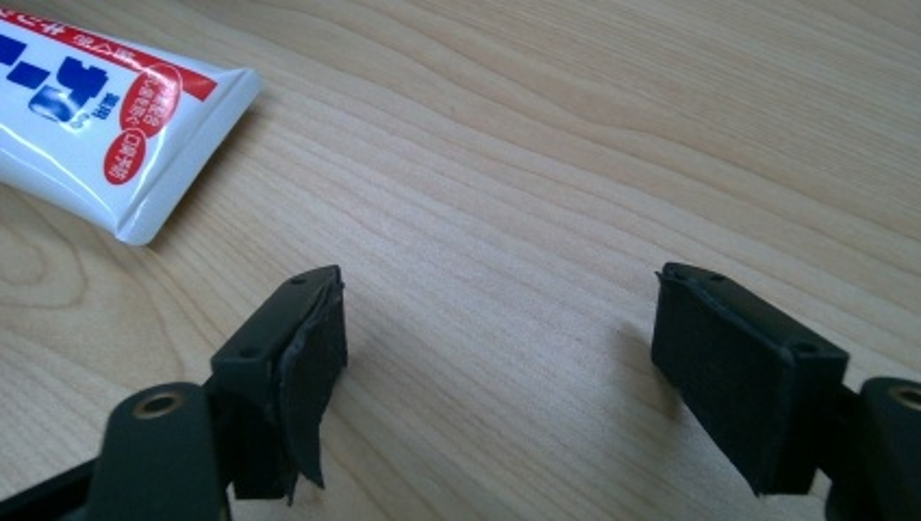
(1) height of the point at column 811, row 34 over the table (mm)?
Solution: It's 0 mm up.
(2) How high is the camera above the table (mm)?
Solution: It's 103 mm up.
